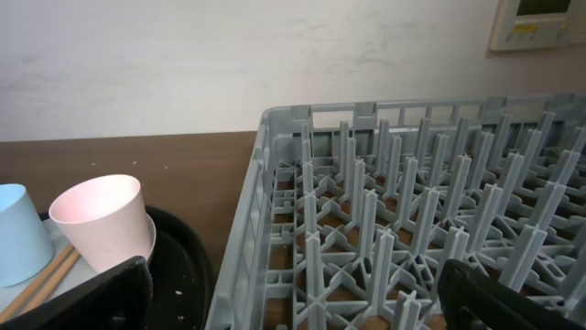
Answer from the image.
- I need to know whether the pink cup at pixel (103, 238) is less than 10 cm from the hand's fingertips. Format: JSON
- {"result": false}
